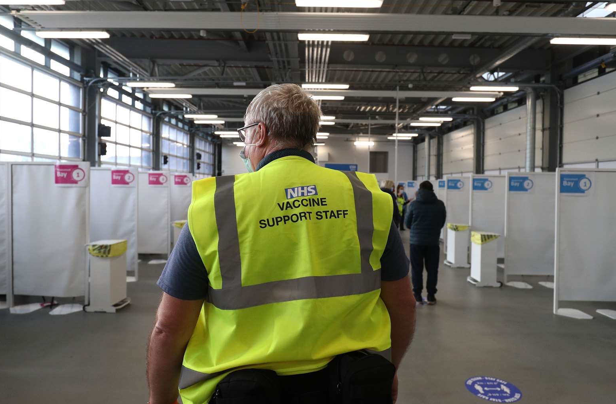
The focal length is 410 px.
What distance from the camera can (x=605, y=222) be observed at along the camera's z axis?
5.49 m

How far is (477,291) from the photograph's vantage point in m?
6.82

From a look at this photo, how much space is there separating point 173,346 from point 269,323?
29cm

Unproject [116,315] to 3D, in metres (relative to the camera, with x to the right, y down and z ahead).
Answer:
(-2.48, 1.47, 5.31)

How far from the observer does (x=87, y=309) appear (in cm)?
541

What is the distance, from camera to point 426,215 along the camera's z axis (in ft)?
18.9

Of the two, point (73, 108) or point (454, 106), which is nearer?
point (73, 108)

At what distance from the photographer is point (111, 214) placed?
749 centimetres

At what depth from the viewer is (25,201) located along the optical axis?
5431mm

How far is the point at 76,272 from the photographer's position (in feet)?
18.0

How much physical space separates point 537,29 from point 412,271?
4308mm

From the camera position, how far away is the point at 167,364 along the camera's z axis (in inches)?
43.8

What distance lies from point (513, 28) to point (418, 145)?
56.5ft

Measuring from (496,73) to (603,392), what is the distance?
38.2 ft

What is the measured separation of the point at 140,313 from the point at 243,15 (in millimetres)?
4505

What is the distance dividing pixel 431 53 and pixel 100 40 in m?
7.94

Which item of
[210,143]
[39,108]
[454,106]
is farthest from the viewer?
[210,143]

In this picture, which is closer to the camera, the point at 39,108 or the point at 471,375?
the point at 471,375

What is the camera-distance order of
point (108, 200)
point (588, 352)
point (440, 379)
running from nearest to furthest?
point (440, 379), point (588, 352), point (108, 200)

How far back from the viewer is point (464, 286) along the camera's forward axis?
7.15 m

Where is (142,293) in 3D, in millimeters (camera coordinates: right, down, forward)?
(-2599, 1440, 6419)

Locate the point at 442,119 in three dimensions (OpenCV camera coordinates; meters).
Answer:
(4.48, -2.77, 13.66)
